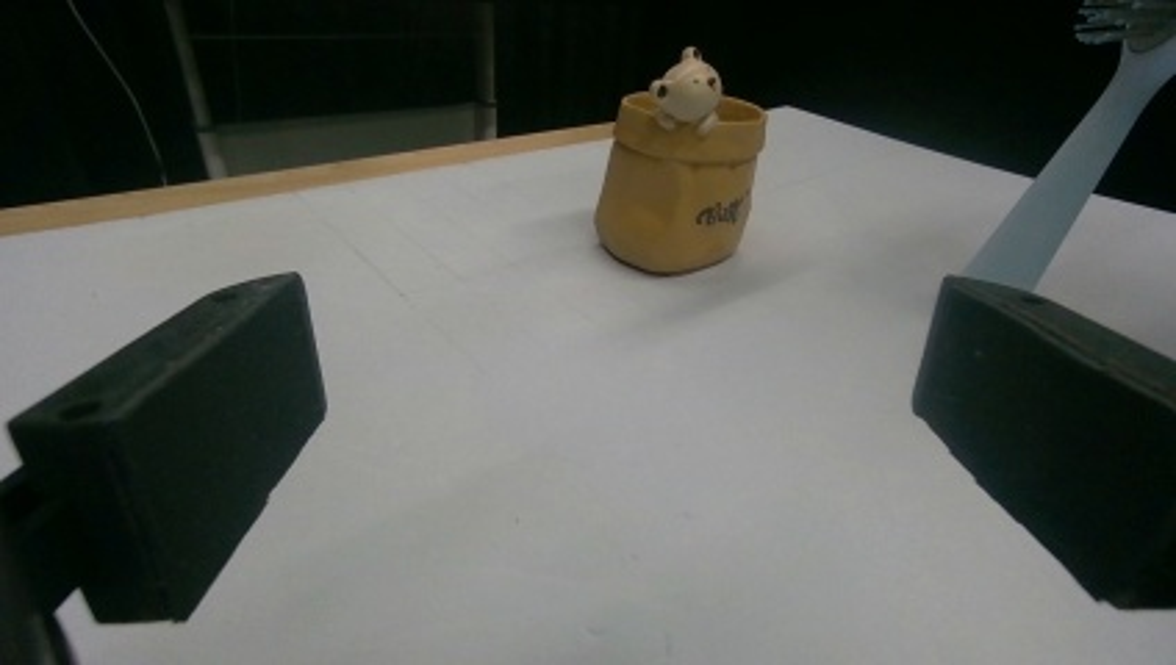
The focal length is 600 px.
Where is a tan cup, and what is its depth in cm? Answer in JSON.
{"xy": [675, 192], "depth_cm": 28.8}
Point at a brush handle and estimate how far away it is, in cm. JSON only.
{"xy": [1013, 256], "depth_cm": 26.4}
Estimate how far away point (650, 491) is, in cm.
19.2
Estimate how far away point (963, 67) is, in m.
0.744
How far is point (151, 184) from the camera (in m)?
1.379
